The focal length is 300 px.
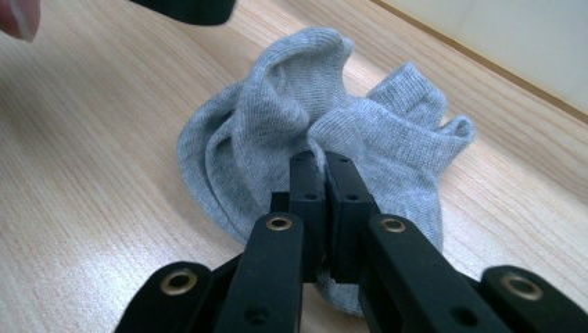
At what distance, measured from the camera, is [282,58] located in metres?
0.089

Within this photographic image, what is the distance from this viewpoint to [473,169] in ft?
0.409

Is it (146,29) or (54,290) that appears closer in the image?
(54,290)

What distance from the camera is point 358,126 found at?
0.318 feet

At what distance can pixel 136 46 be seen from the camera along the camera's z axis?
0.157 meters

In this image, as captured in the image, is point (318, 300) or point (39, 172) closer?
point (318, 300)

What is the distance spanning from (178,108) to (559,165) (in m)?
0.168

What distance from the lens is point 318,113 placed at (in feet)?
0.322

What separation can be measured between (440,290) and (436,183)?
0.071 m

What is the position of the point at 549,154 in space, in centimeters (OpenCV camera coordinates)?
(11.0, -0.5, 12.8)

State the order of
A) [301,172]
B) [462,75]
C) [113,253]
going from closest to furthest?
[301,172], [113,253], [462,75]

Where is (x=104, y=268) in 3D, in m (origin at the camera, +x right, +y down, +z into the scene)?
(-0.067, 0.036, 0.106)

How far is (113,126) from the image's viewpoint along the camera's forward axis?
5.26 inches

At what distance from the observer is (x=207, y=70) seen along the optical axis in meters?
0.150

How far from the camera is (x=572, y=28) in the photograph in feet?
0.379

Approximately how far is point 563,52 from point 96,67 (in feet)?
0.693

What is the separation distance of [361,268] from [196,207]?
0.226 feet
